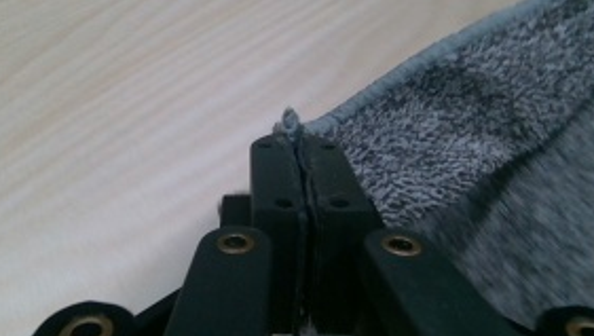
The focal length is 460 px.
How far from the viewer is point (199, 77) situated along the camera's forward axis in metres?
0.215

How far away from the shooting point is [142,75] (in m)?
0.212

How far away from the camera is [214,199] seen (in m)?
0.179

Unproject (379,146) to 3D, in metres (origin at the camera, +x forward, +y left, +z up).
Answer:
(0.179, -0.031, 0.008)

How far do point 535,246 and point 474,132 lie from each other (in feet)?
0.160

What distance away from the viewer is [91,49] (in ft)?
0.716

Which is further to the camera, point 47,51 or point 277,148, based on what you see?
point 47,51

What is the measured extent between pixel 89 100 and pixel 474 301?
18.7cm

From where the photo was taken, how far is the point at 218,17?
0.241 m

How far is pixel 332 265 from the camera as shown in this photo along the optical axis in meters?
0.083

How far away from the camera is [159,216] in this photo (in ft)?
0.565

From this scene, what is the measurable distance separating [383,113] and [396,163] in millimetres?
20

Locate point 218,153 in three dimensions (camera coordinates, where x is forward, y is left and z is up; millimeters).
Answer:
(191, 33, 6)

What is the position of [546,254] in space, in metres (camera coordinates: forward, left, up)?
(0.183, -0.094, -0.033)

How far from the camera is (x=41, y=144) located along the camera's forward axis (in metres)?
0.184

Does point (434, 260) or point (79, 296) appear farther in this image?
point (79, 296)

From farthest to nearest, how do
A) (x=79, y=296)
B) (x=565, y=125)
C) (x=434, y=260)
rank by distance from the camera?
(x=565, y=125) > (x=79, y=296) > (x=434, y=260)

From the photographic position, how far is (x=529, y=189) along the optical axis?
0.198 m

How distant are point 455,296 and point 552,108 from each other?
166 millimetres

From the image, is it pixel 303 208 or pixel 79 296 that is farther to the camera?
pixel 79 296

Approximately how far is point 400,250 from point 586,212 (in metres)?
0.155

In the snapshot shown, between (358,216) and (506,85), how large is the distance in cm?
13.6

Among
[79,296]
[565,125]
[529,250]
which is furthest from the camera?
[565,125]
